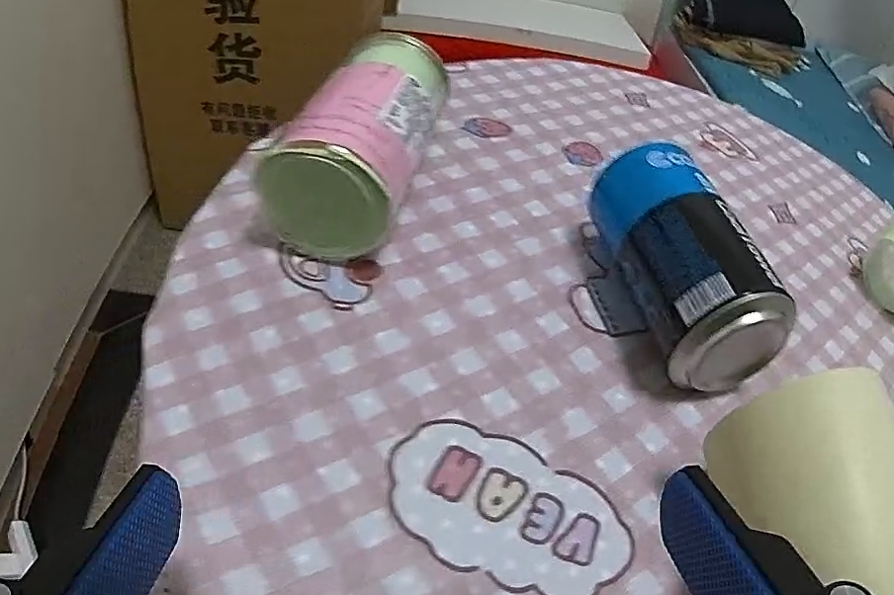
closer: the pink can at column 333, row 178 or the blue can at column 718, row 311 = blue can
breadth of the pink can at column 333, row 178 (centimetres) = 6.0
